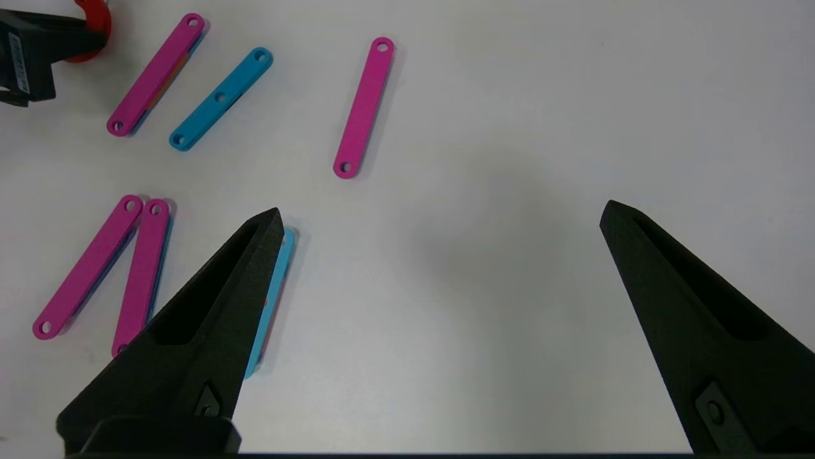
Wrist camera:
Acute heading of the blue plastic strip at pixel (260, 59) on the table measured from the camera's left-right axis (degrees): 51 deg
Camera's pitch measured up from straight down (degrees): 12 deg
